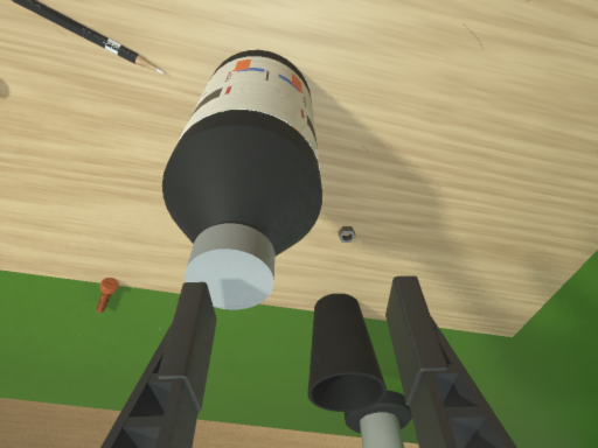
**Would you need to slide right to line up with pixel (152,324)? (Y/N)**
N

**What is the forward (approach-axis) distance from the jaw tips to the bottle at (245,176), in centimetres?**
4.0 centimetres

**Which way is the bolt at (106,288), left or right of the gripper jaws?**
Left

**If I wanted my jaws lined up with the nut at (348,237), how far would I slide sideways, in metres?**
0.045 metres to the right

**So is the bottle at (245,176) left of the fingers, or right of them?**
Left

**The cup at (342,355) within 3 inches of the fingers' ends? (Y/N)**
N

